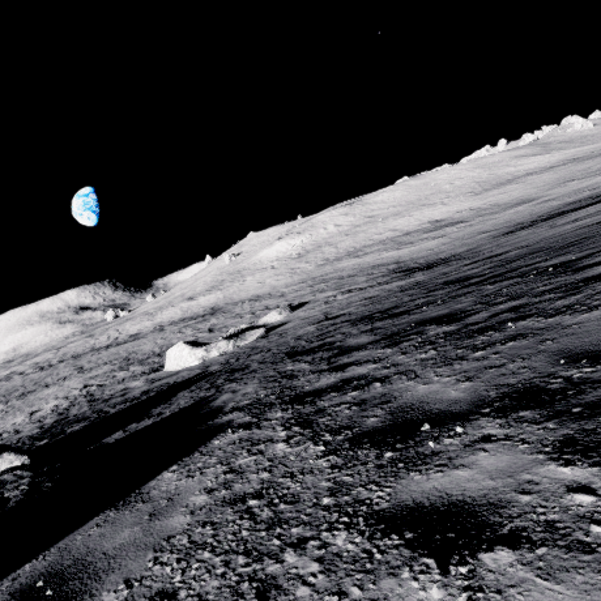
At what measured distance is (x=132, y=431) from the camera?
25.5 feet

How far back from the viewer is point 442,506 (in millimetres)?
2035

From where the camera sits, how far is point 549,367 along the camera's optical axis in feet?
10.1

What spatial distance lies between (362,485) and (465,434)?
2.31 ft

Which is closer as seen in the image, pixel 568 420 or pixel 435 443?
pixel 568 420

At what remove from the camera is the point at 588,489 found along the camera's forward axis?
1752 millimetres

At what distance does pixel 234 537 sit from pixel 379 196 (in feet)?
263

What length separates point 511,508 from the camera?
1827mm

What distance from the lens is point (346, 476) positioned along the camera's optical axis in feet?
8.91

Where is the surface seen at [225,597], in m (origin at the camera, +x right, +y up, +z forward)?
(-0.34, -1.36, 2.05)

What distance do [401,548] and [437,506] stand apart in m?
0.29

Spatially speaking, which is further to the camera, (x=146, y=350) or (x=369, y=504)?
(x=146, y=350)

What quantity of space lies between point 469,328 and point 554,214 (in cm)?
2360

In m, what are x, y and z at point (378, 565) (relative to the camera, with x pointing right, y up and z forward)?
(0.33, -1.10, 1.84)

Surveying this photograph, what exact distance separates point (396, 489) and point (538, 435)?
82cm

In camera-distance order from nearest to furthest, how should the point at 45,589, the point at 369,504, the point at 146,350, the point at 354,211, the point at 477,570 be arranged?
the point at 477,570 → the point at 369,504 → the point at 45,589 → the point at 146,350 → the point at 354,211

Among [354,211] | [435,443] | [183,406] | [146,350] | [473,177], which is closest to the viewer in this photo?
[435,443]

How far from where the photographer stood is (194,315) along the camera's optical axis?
49.9m

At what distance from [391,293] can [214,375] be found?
24.0ft

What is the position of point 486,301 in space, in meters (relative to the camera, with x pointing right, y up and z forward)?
(2.98, 0.01, 6.64)

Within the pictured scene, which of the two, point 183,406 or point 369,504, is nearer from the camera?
point 369,504

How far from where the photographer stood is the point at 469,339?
4756 mm

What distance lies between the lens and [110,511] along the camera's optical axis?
3.89 m
